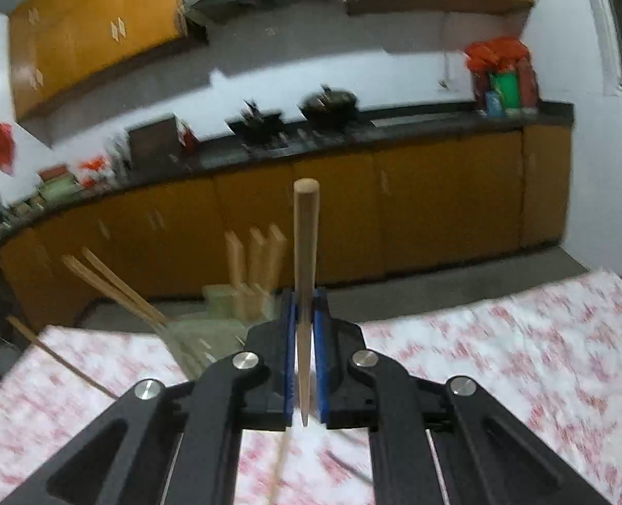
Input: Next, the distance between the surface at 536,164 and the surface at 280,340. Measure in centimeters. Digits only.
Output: 176.8
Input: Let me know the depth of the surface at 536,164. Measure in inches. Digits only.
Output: 51.7
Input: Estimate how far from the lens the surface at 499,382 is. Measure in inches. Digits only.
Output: 13.0
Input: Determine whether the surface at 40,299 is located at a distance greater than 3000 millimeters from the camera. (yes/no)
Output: No
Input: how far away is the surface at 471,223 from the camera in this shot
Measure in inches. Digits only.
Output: 58.5
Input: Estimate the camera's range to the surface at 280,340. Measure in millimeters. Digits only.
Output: 93
